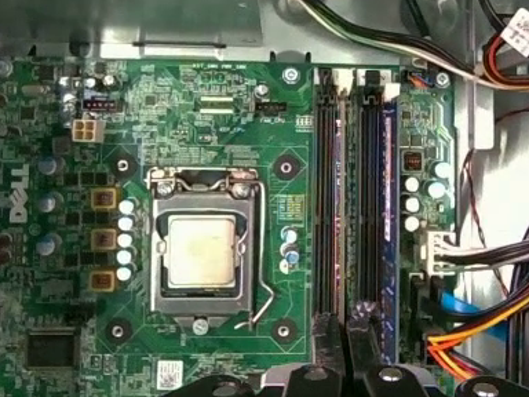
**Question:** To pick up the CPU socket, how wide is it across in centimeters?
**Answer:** 4.7

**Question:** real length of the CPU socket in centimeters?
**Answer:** 6.7

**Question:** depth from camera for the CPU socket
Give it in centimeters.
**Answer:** 24.7

